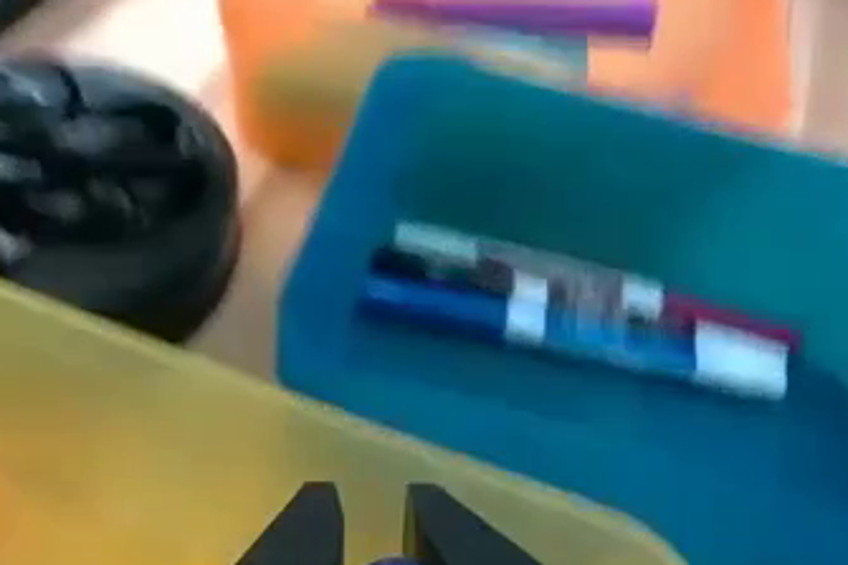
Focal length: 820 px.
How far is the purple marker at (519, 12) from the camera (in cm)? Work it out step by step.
Physical size ≈ 11.4 cm
Endpoints: (373, 8), (653, 17)
Size in the image = √((653 − 373)² + (17 − 8)²) = 280 px
Distance = focal length × physical size ÷ size in the image = 820 × 11.4 ÷ 280 = 33.4 cm
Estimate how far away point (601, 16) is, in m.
0.328
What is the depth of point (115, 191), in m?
0.235
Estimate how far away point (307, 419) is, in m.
0.160
